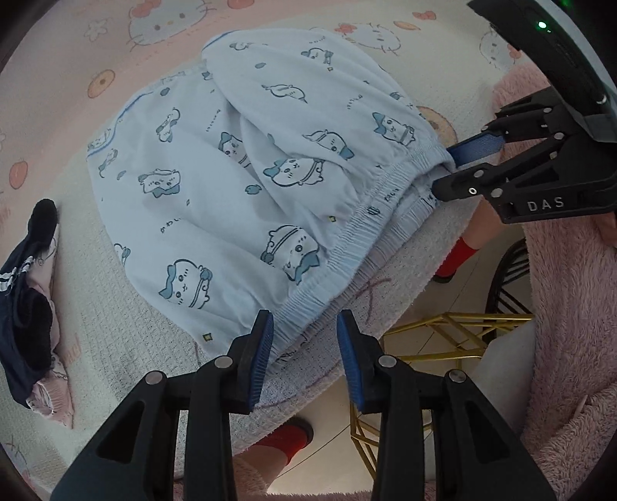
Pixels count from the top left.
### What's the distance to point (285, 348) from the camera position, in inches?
5 in.

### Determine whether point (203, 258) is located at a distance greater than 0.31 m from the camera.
No.

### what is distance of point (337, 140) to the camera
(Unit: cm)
16 cm.

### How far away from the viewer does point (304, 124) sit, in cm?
16 cm.

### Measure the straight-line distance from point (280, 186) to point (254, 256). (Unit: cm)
5 cm.

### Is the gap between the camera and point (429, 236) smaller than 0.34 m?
Yes.

